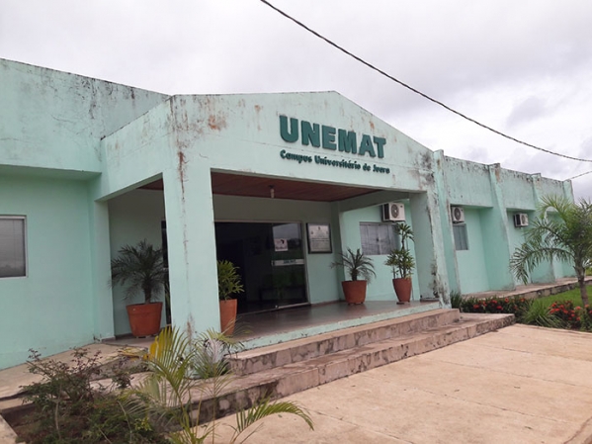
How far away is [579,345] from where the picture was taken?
284 inches

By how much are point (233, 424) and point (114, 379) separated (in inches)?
45.7

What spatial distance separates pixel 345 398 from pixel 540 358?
3304mm

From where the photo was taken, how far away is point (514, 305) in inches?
371

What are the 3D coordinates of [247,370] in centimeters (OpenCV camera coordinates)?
(-57, 173, 530)

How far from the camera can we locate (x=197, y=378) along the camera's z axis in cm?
522

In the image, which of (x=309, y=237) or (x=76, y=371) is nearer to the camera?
(x=76, y=371)

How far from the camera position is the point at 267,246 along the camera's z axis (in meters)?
9.90

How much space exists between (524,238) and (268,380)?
47.2ft

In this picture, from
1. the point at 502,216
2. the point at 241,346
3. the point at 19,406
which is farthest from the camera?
the point at 502,216

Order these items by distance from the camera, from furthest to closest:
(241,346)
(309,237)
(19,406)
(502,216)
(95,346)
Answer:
(502,216)
(309,237)
(95,346)
(241,346)
(19,406)

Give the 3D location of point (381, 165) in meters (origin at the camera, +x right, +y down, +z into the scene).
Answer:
(1.56, -1.02, 8.24)

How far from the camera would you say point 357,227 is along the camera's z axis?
37.6 feet

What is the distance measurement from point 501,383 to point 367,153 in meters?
4.25

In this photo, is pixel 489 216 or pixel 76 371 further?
pixel 489 216

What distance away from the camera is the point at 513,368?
5941mm

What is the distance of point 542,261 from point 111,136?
47.1 ft

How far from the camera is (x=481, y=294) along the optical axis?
1338 cm

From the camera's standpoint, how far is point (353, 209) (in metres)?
10.8

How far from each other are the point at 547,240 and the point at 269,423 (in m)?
8.30

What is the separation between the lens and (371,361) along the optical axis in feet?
19.7

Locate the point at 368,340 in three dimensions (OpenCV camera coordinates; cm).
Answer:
(109, 179, 684)

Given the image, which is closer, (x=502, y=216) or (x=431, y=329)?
(x=431, y=329)
